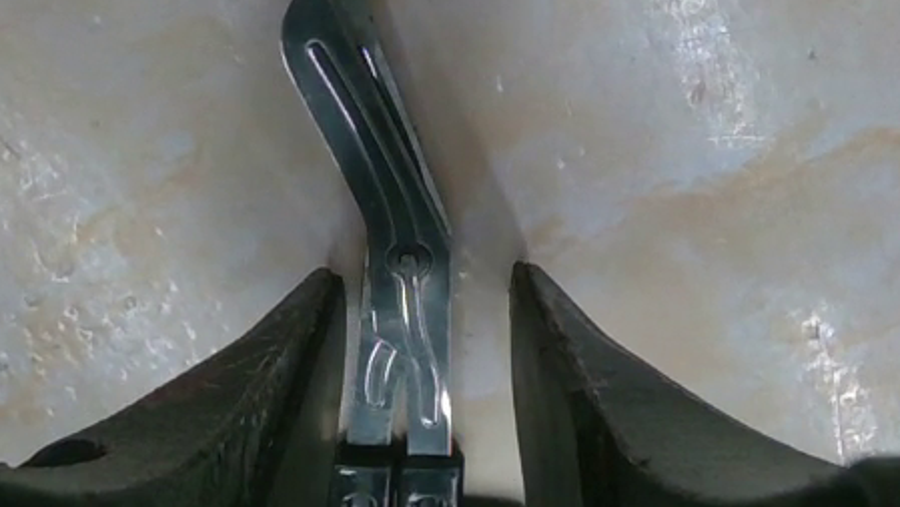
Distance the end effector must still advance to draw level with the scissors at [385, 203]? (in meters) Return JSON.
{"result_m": 0.007}
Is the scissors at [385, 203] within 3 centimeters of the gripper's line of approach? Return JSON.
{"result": true}
